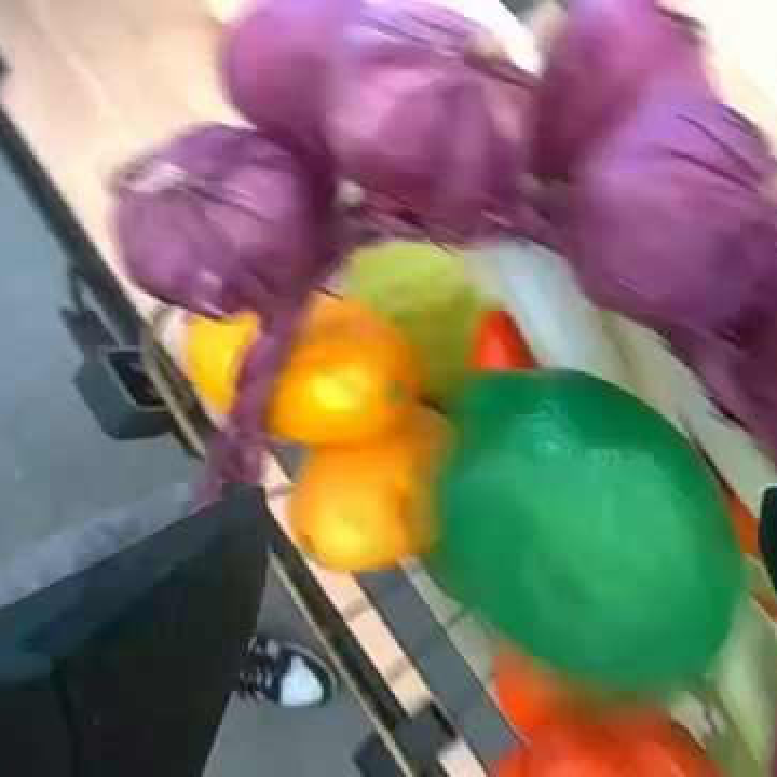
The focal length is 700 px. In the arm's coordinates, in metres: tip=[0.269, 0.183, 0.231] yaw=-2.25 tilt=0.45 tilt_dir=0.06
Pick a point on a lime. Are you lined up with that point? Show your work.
Lime: at (583, 525)
Where the gripper would land: (580, 468)
Offset right in the picture ≈ 0.001 m
Offset up in the picture ≈ -0.012 m
Picture right, in the arm's axes = (cos(yaw), sin(yaw)) = (cos(-2.25), sin(-2.25)) = (-0.628, -0.778)
Picture up, in the arm's axes = (-sin(yaw), cos(yaw)) = (0.778, -0.628)
Move = offset right × picture right + offset up × picture up = 0.001 × (-0.628, -0.778) + (-0.012) × (0.778, -0.628) = (-0.010, 0.007) m
Target = tip + move = (0.269, 0.183) + (-0.010, 0.007) = (0.259, 0.190) m
Length of the move = √((-0.010)² + 0.007²) = 0.012 m
Lined up (within 0.02 m)? 0.012 < 0.02, so yes
